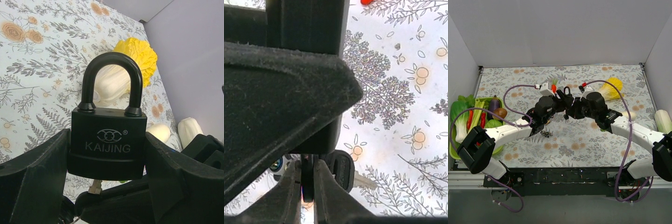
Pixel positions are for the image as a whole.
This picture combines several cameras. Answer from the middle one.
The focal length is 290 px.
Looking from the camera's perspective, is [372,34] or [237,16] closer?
[237,16]

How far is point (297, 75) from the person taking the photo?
7.1cm

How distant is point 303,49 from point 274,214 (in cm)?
4.5

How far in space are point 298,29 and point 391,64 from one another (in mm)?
232

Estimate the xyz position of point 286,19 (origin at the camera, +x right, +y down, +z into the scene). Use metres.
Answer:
(-0.012, -0.023, 0.072)

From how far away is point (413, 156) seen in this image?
271 mm

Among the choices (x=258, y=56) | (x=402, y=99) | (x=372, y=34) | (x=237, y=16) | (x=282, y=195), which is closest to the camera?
(x=258, y=56)

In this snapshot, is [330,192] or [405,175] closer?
[330,192]

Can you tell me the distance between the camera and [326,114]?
77 millimetres

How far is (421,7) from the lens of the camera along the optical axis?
0.291 meters

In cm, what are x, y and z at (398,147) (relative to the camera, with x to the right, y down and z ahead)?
(5.8, 3.4, 27.8)

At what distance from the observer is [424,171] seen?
0.869 feet

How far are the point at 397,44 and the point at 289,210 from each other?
24.6 centimetres

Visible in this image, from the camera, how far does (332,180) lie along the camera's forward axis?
0.363ft

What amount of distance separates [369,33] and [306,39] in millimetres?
248

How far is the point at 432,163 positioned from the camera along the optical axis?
0.263 meters

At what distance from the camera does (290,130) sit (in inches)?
3.01
